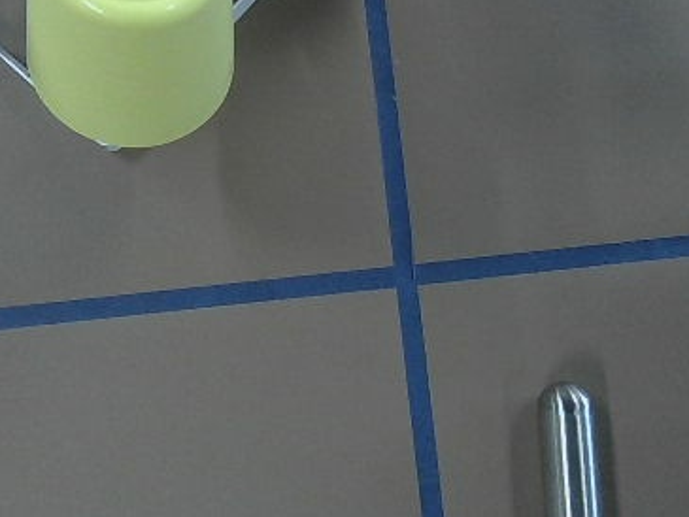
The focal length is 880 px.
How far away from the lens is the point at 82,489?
39.7cm

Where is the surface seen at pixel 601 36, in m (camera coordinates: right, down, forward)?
(0.121, -0.105, 0.412)

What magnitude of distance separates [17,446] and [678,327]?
1.001 feet

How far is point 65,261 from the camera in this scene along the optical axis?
15.91 inches

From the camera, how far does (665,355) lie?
0.402 m

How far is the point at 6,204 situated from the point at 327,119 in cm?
15.3

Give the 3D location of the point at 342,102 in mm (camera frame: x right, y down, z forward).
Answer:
(-1, -73, 410)

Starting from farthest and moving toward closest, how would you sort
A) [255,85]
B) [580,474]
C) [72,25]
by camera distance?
[255,85]
[580,474]
[72,25]

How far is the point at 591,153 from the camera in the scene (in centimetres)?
40.8

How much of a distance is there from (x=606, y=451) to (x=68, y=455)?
243 mm

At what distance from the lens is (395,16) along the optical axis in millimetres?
412

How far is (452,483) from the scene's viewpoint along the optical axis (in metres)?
0.398

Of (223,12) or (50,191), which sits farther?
(50,191)

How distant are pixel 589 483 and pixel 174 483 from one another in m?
0.183

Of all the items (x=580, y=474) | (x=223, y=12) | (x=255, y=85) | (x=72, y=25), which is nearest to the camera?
(x=72, y=25)

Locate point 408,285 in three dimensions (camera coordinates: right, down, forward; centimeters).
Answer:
(3.0, 1.3, 40.4)

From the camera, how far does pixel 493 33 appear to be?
16.22 inches

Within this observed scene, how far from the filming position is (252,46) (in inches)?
16.19

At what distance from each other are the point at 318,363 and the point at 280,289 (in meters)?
0.038

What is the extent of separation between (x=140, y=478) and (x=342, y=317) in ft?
0.380

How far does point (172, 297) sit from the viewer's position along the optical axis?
0.403 m

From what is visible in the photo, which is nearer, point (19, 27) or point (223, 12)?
point (223, 12)

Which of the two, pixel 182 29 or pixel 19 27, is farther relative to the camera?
pixel 19 27
